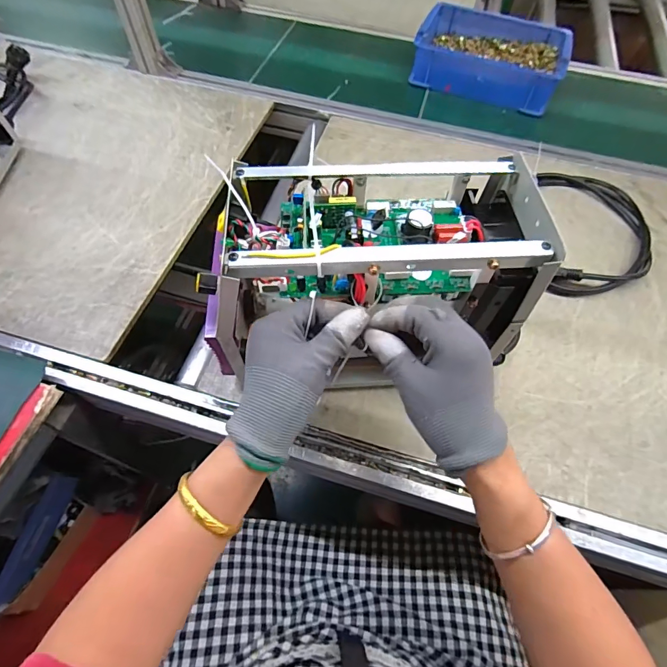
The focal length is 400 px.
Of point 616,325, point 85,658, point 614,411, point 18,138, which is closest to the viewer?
point 85,658

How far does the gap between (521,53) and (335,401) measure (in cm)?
83.9

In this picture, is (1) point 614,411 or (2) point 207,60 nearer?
(1) point 614,411

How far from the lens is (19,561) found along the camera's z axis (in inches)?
25.16

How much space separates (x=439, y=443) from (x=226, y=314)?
0.200m

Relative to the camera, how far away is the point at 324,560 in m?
0.606

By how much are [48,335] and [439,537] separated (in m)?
0.619

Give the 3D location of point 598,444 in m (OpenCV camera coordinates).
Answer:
(0.316, 0.131, 0.482)

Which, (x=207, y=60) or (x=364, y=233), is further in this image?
(x=207, y=60)

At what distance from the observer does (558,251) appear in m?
0.321

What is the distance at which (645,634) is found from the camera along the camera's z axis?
0.501 meters

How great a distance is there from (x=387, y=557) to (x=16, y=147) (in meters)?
0.905

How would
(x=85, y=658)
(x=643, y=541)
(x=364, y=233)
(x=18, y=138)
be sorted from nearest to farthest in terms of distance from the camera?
1. (x=85, y=658)
2. (x=364, y=233)
3. (x=643, y=541)
4. (x=18, y=138)

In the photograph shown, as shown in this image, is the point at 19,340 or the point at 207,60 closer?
the point at 19,340

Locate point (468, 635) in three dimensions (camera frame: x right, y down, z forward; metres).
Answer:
(0.171, 0.380, 0.524)

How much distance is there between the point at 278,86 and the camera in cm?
81.4

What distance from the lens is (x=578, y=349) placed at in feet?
1.785

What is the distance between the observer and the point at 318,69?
33.42 inches

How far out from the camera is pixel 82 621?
28.3 centimetres

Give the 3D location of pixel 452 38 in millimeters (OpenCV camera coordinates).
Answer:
(261, -648, 855)

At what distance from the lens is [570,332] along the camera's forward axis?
1.822ft

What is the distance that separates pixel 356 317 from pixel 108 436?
1.604 ft

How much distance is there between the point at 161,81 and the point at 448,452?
90.4cm
